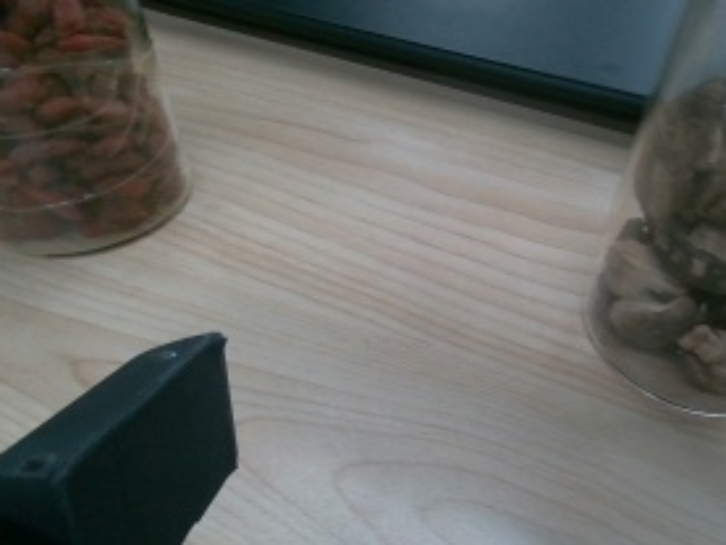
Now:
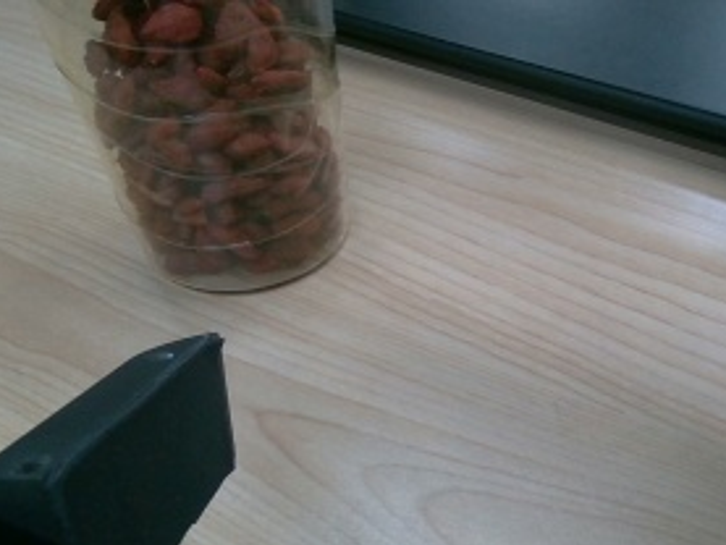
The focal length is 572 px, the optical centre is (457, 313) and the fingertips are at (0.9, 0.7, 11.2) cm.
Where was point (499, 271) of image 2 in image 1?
[332, 226]
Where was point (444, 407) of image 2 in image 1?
[258, 347]
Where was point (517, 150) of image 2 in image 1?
[369, 118]
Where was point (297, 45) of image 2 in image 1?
[109, 12]
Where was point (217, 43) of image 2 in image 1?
[21, 9]
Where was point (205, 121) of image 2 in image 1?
[11, 84]
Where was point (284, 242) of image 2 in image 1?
[112, 204]
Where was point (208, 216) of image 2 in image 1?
[20, 177]
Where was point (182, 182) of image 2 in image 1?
out of view
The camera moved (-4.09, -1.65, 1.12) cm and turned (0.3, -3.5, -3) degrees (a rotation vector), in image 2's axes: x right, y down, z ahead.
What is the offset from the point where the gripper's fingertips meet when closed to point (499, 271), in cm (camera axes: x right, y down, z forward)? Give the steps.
Same point in image 1: (332, 226)
Lens distortion: small
Corrected for the turn = (332, 226) rotated by (-0.3, 3.5, 3) degrees = (373, 225)
Parallax in x = 373 − 499 = -126 px
Pixels from centre = 373 − 457 = -84 px
Depth = (focal length × move right − pixels from centre × move ahead) ÷ parallax = (572 × (-4.09) − (-84) × 1.12) ÷ (-126) = (-2339.48 − (-94.08)) ÷ (-126) = -2245.4 ÷ (-126) = 17.8 cm
Right of the camera = (x − centre x) × depth ÷ focal length = (499 − 457) × 17.8 ÷ 572 = 1.3 cm
Down from the camera = (y − centre y) × depth ÷ focal length = (271 − 313) × 17.8 ÷ 572 = -1.3 cm
Offset = (right, down, depth) − fingertips = (1.3, -1.3, 17.8) − (0.9, 0.7, 11.2) = (0.4, -2.0, 6.6) cm
Between the fingers? no
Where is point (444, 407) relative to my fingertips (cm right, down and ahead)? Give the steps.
Same point in image 1: (258, 347)
Lens distortion: small
Corrected for the turn = (258, 347) rotated by (-0.3, 3.5, 3) degrees = (295, 340)
Parallax in x = 295 − 444 = -149 px
Pixels from centre = 295 − 457 = -162 px
Depth = (focal length × move right − pixels from centre × move ahead) ÷ parallax = (572 × (-4.09) − (-162) × 1.12) ÷ (-149) = (-2339.48 − (-181.44)) ÷ (-149) = -2158.04 ÷ (-149) = 14.5 cm
Right of the camera = (x − centre x) × depth ÷ focal length = (444 − 457) × 14.5 ÷ 572 = -0.3 cm
Down from the camera = (y − centre y) × depth ÷ focal length = (407 − 313) × 14.5 ÷ 572 = 2.4 cm
Offset = (right, down, depth) − fingertips = (-0.3, 2.4, 14.5) − (0.9, 0.7, 11.2) = (-1.2, 1.7, 3.3) cm
Between the fingers? no
